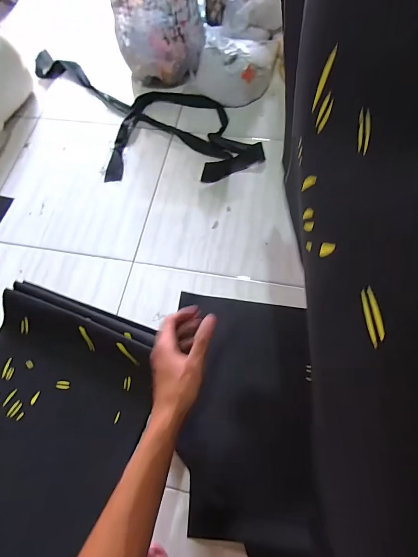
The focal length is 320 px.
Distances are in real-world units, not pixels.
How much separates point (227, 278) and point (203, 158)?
0.311 meters

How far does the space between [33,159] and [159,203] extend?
358 millimetres

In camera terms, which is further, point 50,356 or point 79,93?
point 79,93

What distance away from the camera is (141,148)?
31.44 inches

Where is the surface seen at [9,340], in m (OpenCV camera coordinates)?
(-0.394, 0.123, 0.632)

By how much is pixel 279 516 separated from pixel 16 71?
3.697ft

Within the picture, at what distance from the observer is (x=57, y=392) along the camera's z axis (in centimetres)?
58.9

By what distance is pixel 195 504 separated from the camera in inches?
20.37

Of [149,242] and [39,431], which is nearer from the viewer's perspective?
[39,431]

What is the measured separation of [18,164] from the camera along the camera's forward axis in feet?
2.641

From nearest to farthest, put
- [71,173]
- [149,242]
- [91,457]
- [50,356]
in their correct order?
[91,457] < [50,356] < [149,242] < [71,173]

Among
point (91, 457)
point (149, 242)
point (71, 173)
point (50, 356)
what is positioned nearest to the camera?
point (91, 457)

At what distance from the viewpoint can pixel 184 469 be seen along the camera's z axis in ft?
1.741

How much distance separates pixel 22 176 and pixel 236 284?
600mm

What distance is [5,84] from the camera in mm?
787

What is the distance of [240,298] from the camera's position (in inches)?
24.89

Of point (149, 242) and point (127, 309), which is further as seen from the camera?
point (149, 242)

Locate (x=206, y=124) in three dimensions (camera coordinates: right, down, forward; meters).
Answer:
(-0.007, -0.395, 0.817)

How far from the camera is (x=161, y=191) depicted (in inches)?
29.79

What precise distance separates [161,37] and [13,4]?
66.7 centimetres

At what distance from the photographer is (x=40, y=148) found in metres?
0.815

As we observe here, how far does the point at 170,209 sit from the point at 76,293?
27.8cm

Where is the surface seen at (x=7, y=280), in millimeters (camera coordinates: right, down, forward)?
(-431, 5, 684)
